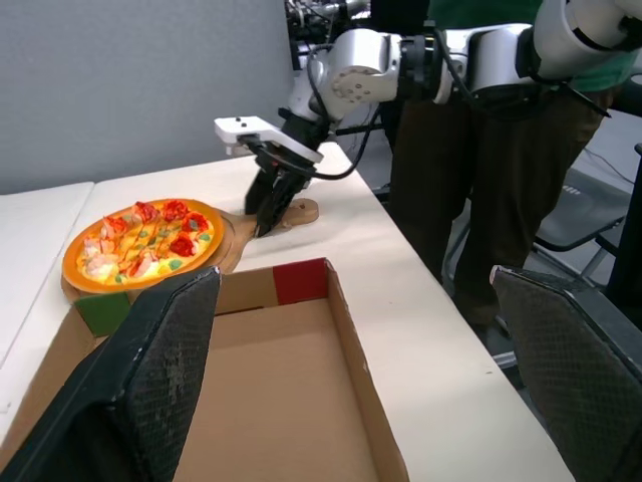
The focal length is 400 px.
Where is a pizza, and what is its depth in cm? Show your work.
Pixel: (147, 241)
Edges: (77, 265), (209, 218)
Apparent span = √((209 - 77)² + (265 - 218)²) = 140 px
Physical span ≈ 14.2 cm
Depth = focal length · physical span / apparent span = 400 · 14.2 / 140 = 40.6 cm
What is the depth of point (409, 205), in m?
0.907
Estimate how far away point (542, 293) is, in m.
0.082
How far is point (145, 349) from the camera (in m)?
0.062
